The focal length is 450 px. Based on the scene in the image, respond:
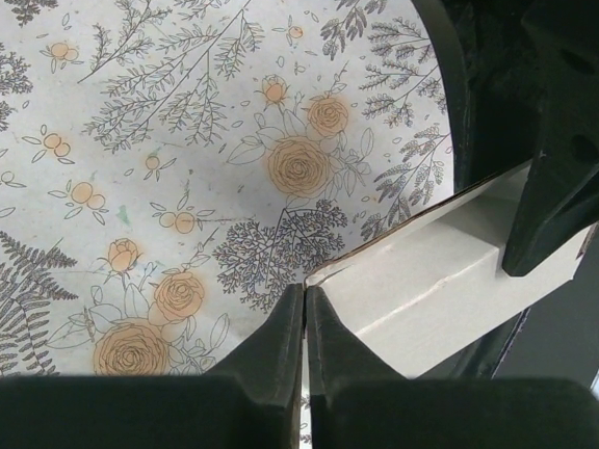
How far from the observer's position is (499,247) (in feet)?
0.53

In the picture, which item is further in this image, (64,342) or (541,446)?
(64,342)

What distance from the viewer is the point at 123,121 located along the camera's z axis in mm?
277

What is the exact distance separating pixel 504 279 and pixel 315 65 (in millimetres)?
195

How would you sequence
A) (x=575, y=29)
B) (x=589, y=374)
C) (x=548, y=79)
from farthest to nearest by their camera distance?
(x=589, y=374)
(x=548, y=79)
(x=575, y=29)

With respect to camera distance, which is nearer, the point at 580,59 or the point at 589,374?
the point at 580,59

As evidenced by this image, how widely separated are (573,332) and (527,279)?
125 millimetres

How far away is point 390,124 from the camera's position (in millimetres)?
300

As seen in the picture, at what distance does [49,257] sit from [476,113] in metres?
0.23

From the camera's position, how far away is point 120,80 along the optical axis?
284 millimetres

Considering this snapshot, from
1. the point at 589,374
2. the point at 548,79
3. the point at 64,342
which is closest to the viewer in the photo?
the point at 548,79

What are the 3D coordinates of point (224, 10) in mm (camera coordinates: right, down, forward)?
(-51, -144, 306)

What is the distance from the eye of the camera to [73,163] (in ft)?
0.88

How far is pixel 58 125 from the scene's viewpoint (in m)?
0.27

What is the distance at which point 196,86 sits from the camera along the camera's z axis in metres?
0.29

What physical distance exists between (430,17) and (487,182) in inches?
2.66

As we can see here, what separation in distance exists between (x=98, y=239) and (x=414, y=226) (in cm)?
18.4

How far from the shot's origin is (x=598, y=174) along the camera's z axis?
13.4 cm

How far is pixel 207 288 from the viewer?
0.26 m

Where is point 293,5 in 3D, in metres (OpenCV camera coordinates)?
(-0.004, -0.152, 0.315)

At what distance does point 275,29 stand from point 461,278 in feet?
0.74

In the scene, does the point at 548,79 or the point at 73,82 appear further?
the point at 73,82

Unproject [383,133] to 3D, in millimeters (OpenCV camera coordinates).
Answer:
(56, -60, 298)
